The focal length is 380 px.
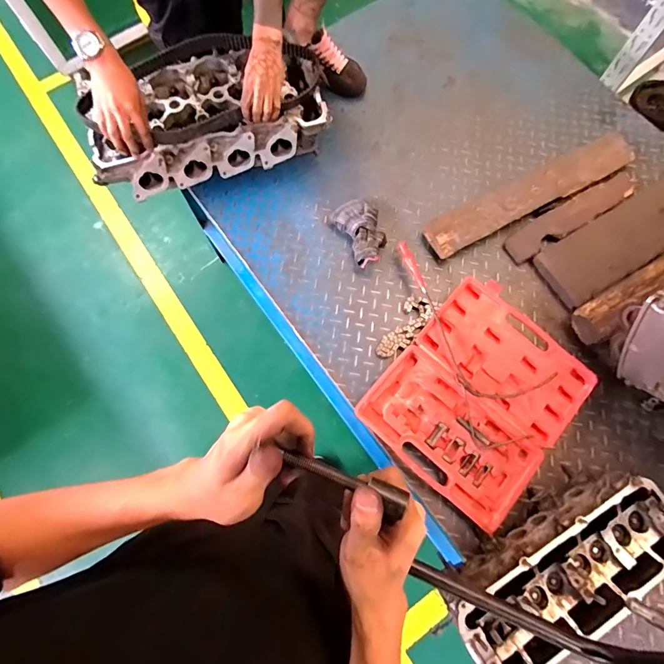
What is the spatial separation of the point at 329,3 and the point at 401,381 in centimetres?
217.8

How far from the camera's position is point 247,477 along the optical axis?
0.269 metres

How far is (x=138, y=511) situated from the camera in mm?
317

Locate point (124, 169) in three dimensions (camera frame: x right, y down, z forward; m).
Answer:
(-0.436, -0.342, 0.806)

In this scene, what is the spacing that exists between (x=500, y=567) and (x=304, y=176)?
91.7 cm

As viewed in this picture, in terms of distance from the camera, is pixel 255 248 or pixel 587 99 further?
pixel 587 99

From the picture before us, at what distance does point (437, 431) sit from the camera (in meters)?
0.760

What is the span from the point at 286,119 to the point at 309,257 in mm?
297

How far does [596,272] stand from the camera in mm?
866

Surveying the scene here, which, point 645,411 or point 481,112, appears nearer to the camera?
point 645,411

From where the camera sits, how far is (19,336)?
66.24 inches

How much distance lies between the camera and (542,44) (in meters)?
1.060

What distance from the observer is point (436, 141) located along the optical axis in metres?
0.989

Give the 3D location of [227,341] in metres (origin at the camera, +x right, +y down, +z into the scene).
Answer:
(-0.444, 0.039, 1.633)

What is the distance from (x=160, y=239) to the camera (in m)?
1.699

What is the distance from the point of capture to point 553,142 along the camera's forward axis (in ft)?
3.234

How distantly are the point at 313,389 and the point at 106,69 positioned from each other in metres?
1.140

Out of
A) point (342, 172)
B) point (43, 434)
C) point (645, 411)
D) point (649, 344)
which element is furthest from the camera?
point (43, 434)

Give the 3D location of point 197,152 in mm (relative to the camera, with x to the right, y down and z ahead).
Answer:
(-292, -389, 830)

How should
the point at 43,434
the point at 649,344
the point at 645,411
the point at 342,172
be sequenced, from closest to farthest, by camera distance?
1. the point at 649,344
2. the point at 645,411
3. the point at 342,172
4. the point at 43,434

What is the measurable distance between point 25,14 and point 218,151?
1.485 meters

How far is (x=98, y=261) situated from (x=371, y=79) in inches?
54.93

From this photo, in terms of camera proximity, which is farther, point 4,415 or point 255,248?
point 4,415
